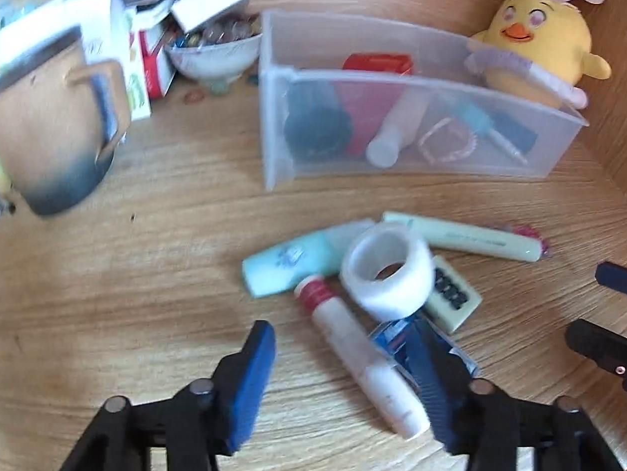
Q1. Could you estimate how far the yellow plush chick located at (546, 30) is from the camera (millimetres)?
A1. I'd say 227mm.

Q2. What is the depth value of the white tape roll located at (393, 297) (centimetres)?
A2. Estimated at 12cm.

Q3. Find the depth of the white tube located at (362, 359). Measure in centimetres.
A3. It's roughly 12cm from the lens.

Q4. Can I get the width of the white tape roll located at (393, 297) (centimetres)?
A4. Around 4cm across.

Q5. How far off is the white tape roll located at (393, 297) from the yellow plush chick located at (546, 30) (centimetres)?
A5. I'd say 36cm.

